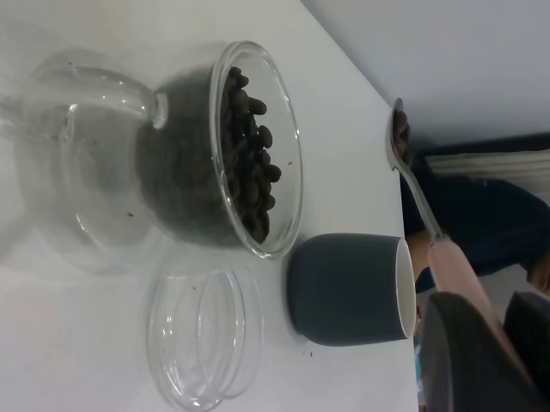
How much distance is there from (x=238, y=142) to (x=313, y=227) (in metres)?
0.268

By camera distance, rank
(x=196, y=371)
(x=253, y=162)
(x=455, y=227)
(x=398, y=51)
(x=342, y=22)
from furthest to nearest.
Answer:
(x=455, y=227)
(x=398, y=51)
(x=342, y=22)
(x=196, y=371)
(x=253, y=162)

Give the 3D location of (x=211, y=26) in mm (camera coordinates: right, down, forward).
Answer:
(-46, -125, 355)

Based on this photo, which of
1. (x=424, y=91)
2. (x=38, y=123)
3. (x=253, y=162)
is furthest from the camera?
(x=424, y=91)

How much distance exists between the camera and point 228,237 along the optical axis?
0.201m

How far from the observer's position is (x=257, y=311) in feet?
1.212

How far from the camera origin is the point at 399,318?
15.06 inches

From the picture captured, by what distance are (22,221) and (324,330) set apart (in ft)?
0.840

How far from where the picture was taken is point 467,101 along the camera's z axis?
3.066 ft

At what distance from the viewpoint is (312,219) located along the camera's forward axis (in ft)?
1.613

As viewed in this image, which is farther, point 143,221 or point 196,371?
point 196,371

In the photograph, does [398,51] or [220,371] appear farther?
[398,51]

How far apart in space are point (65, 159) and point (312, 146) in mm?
325

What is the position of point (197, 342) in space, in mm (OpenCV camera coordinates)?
(-47, 74, 298)

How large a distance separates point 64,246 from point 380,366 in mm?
544

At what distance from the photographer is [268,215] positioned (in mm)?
244

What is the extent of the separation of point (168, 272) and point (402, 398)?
24.39 inches

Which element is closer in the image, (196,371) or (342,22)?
(196,371)

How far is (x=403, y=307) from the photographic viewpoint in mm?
413

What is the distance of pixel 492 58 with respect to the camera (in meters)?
0.765

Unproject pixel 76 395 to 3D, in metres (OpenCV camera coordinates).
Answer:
(-0.083, 0.075, 0.217)

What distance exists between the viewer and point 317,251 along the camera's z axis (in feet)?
1.352
